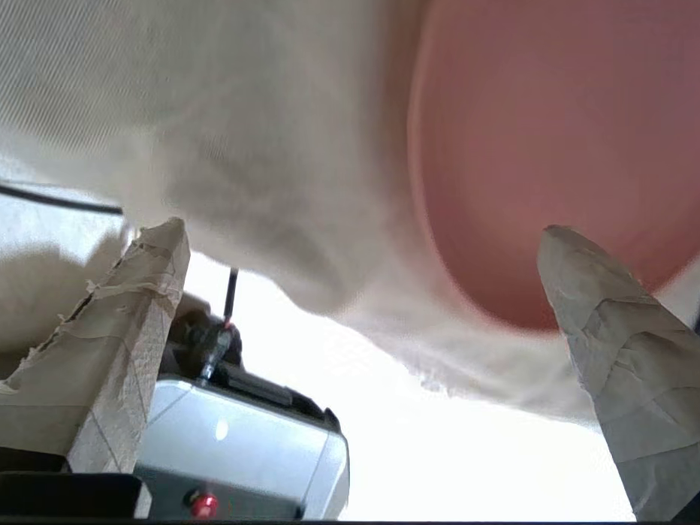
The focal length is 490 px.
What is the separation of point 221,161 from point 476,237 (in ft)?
0.351

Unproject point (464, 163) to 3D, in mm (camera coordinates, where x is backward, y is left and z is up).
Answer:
(-183, -42, 37)

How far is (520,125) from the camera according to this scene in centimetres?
18.7

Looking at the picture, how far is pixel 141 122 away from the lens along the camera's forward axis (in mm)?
134

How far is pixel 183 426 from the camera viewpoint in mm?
438

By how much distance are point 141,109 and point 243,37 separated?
34 mm

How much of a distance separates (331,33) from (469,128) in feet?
0.205

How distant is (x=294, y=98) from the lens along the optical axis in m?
0.147

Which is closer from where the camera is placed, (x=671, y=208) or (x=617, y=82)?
(x=617, y=82)

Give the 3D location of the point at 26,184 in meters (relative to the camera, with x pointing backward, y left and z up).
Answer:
(-0.515, 0.355, 0.086)

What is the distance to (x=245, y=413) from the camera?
0.469m

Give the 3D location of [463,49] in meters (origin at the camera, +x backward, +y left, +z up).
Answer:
(-0.159, -0.036, 0.069)

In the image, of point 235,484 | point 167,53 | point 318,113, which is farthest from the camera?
point 235,484

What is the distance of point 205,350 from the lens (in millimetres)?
461

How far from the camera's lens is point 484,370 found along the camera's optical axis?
27.6 cm

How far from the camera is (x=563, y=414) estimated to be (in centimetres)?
33.6

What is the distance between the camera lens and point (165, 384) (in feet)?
1.366

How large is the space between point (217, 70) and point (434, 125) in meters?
0.074

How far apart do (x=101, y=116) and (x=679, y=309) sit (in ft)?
1.019

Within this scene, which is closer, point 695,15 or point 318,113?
point 318,113

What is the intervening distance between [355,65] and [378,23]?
13mm

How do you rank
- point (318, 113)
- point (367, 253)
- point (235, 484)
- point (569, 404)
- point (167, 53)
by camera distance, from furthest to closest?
point (235, 484) > point (569, 404) > point (367, 253) > point (318, 113) > point (167, 53)

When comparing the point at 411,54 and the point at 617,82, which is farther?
the point at 617,82
